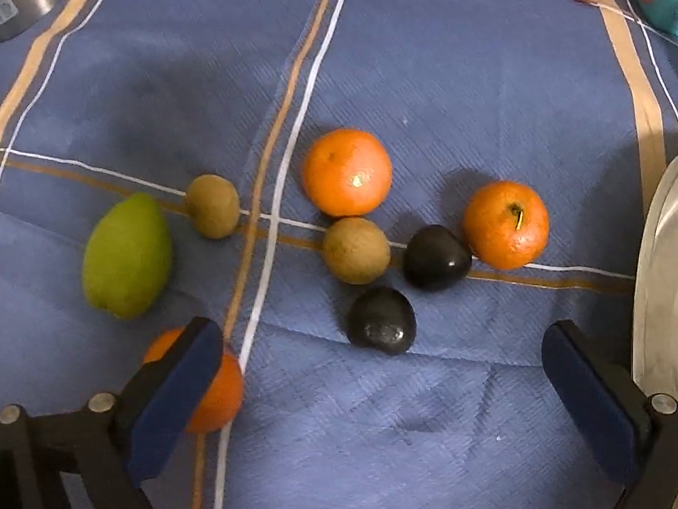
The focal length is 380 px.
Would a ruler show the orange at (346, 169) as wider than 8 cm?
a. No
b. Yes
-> a.
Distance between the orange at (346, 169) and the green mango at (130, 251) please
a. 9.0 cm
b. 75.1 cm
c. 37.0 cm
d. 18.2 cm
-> a.
